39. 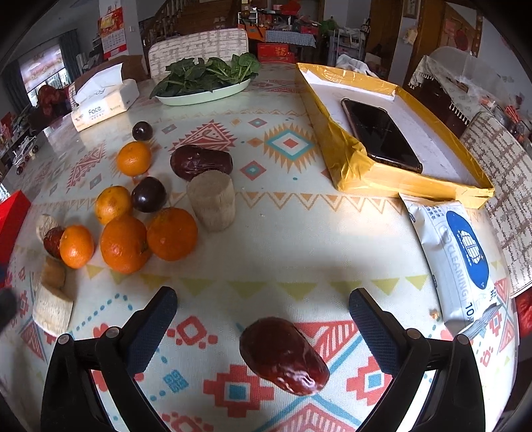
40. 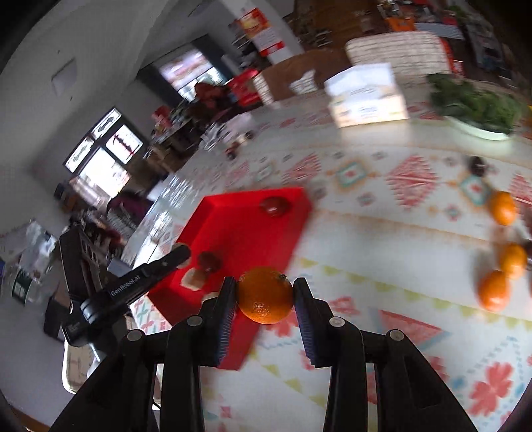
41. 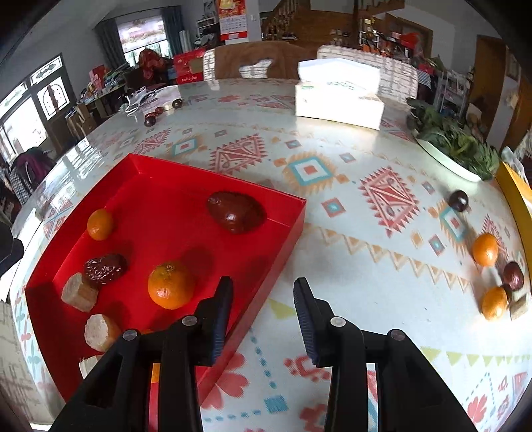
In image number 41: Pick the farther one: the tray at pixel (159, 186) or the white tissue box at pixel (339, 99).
white tissue box

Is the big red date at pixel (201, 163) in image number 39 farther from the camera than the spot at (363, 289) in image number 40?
No

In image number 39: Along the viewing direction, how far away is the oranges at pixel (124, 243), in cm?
9.6

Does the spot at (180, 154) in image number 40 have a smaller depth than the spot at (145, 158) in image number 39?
No

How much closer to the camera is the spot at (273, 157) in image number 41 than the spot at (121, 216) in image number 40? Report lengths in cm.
82.3

